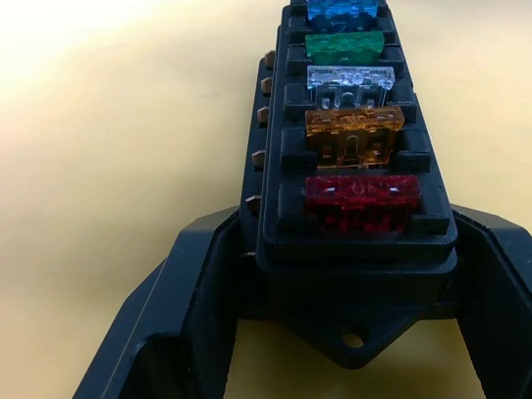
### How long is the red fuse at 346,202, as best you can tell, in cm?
approximately 2.0 cm

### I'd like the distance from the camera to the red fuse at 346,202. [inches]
approximately 2.6 in

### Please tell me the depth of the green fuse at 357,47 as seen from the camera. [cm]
approximately 11.3 cm

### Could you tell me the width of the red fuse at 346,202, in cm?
approximately 1.0 cm

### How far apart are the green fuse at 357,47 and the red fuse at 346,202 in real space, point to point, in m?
approximately 0.064 m

